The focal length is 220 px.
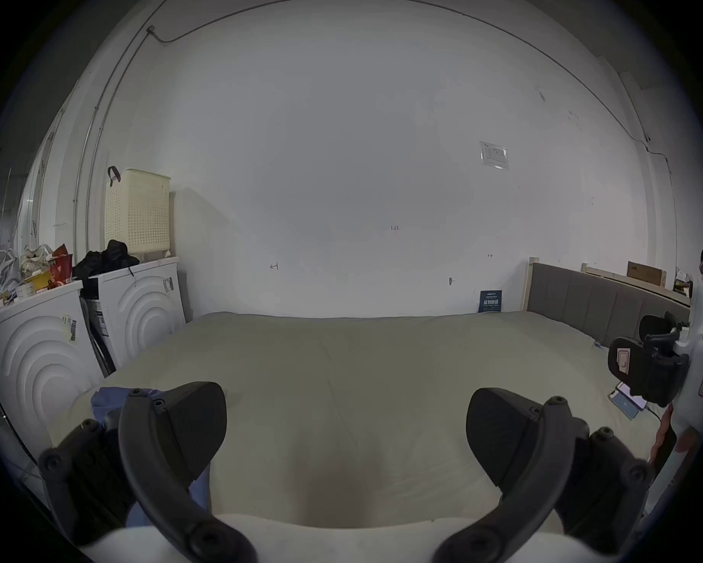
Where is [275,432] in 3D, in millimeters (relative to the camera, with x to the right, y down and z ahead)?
(-164, 327, 379)

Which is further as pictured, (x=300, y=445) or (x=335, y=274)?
(x=335, y=274)

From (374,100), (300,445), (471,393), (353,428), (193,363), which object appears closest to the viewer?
(300,445)

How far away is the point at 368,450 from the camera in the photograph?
0.346 m

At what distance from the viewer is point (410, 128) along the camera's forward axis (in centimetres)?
99.7

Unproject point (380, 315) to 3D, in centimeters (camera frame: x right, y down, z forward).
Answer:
(16.2, 19.1, 119.0)

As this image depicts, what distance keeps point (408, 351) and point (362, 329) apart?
26.7cm

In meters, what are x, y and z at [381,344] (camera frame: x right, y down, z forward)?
(0.117, 0.244, 0.819)

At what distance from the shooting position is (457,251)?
1.135 metres

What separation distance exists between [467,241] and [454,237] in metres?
0.085

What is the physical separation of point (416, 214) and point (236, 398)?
3.680 feet

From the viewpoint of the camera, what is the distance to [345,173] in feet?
3.431

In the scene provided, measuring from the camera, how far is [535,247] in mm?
1133

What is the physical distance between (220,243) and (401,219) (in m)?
1.024

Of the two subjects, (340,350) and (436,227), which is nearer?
(340,350)

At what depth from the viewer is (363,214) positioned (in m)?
1.090

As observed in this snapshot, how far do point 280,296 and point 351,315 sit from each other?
1.338 feet

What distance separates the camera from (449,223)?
1106 mm

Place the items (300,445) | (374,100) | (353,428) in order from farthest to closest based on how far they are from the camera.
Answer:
1. (374,100)
2. (353,428)
3. (300,445)

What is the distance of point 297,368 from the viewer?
2.110 ft

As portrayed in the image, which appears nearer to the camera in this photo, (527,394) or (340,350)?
(527,394)

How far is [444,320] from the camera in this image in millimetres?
1041

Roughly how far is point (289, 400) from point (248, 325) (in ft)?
1.994
